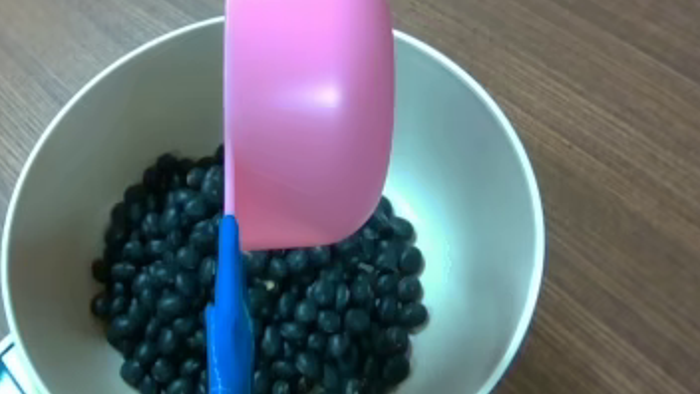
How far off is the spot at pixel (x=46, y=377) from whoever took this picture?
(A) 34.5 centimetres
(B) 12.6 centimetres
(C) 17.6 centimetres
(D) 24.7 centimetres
(C) 17.6 centimetres
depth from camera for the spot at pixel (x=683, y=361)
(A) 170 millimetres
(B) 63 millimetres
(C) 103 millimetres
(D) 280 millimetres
(D) 280 millimetres
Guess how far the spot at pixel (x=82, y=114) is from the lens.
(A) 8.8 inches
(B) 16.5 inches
(A) 8.8 inches
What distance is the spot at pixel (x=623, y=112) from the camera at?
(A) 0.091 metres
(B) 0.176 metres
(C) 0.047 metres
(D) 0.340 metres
(D) 0.340 metres
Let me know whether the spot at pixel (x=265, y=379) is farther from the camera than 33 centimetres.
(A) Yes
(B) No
(B) No
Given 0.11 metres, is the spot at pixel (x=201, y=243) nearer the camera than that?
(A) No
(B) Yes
(A) No
